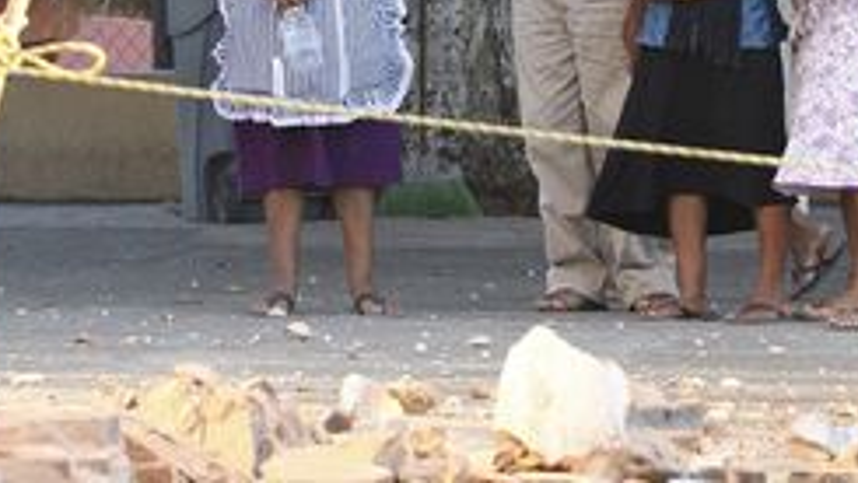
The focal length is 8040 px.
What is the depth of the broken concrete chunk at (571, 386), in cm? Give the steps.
Edge pixels: (492, 394), (631, 394)
Real size ≈ 25.3 cm
Size in pixels = 631 - 492 = 139 px
Distance = focal length × real size / size in pixels = 8040 × 25.3 / 139 = 1463.4 cm
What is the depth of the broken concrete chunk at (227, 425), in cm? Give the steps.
Edge pixels: (126, 403), (310, 440)
Real size ≈ 34.7 cm
Size in pixels = √((310 - 126)² + (440 - 403)²) = 188 px
Distance = focal length × real size / size in pixels = 8040 × 34.7 / 188 = 1484.0 cm
